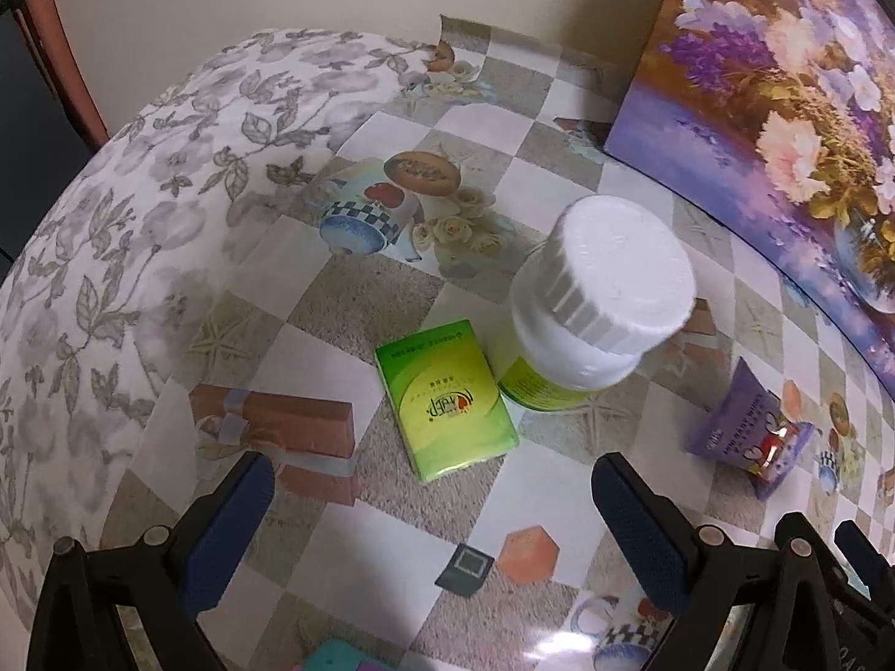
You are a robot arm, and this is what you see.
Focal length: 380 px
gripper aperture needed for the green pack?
0.046 meters
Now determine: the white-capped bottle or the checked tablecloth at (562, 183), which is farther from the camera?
the checked tablecloth
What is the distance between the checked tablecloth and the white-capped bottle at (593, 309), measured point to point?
0.188 meters
